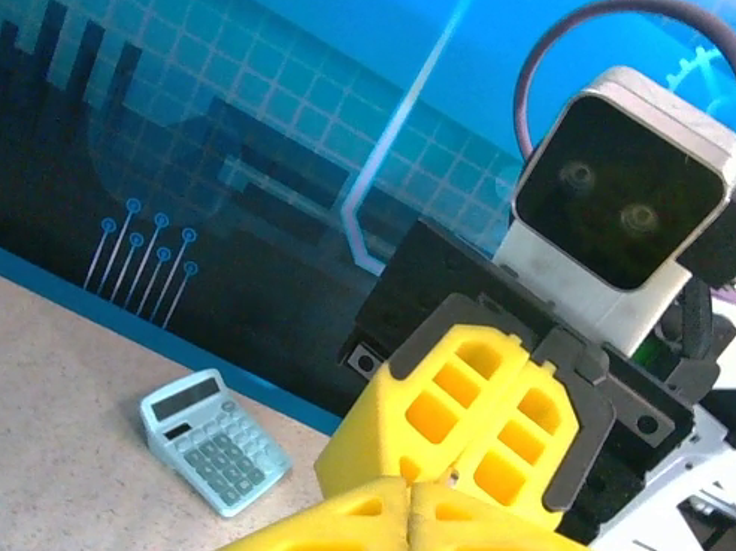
From the viewpoint of this photo, the pale blue calculator seen at [214, 442] is 592 mm away.
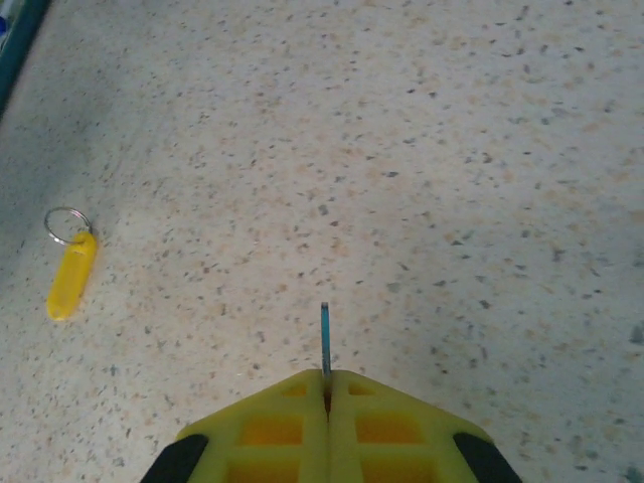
From the viewpoint of this photo, point [288, 424] is 72 mm away.
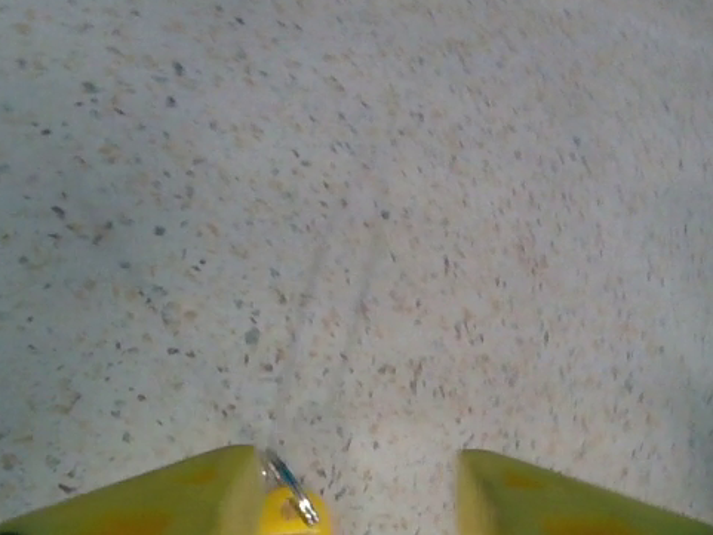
From the viewpoint of this photo, the speckled desk seen at [320, 135] is 192 mm away.
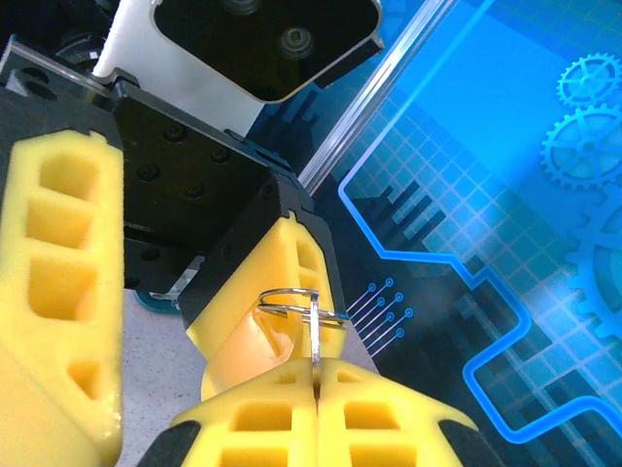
From the viewpoint of this photo, point [84, 322] is 63 mm away.
